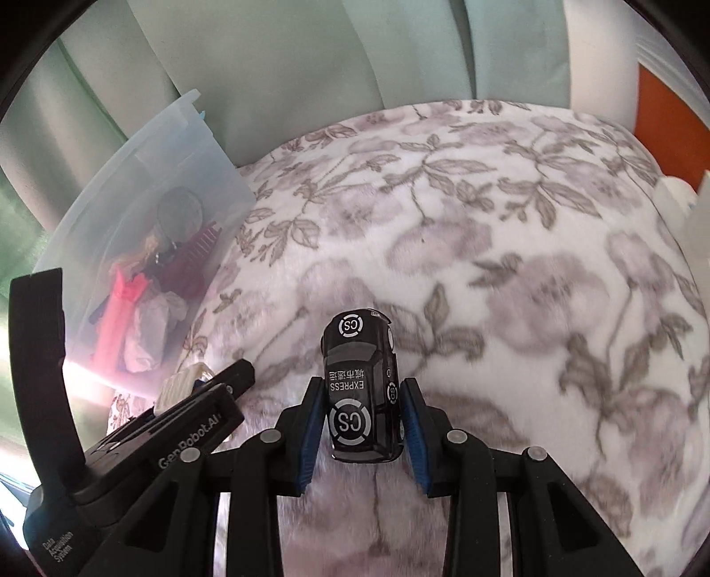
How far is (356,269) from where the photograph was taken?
0.590 ft

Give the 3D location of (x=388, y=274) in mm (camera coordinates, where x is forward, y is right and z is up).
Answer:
(169, 18, 24)

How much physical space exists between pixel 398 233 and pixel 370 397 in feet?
0.398

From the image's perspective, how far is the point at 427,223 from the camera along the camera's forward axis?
0.176 metres

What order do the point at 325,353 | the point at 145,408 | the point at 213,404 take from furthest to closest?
the point at 145,408
the point at 325,353
the point at 213,404

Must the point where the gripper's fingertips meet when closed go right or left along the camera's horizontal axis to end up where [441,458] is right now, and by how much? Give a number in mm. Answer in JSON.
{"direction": "right", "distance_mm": 22}

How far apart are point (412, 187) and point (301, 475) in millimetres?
207

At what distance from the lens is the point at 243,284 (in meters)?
0.224

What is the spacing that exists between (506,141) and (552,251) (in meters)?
0.139

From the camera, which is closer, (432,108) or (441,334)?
(441,334)

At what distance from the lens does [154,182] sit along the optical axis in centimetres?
16.7

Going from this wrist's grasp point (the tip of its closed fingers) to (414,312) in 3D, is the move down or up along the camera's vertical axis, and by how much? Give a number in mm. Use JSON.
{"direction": "up", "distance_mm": 37}

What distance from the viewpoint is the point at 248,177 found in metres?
0.359

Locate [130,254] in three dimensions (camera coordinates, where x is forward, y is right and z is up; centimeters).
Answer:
(16.5, -19.1, 4.9)

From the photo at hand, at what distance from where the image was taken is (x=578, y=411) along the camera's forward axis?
0.294 feet

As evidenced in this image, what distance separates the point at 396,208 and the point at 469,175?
0.221 feet

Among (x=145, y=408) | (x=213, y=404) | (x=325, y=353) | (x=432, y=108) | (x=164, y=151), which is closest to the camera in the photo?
(x=213, y=404)

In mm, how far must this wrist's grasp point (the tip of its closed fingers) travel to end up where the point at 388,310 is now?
49

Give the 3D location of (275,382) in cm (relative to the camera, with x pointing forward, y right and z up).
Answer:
(16.2, -5.2, -4.3)

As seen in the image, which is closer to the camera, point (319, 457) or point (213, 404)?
point (213, 404)

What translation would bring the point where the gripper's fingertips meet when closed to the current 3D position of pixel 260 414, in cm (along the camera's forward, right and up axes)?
(2.5, -6.3, -2.7)

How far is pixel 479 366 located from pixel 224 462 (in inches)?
4.51

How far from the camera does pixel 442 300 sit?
0.146 m

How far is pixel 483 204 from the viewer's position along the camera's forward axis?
0.545 feet

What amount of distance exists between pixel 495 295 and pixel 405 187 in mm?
120

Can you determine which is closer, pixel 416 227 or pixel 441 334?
pixel 441 334

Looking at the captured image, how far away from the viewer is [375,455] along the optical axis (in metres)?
0.098
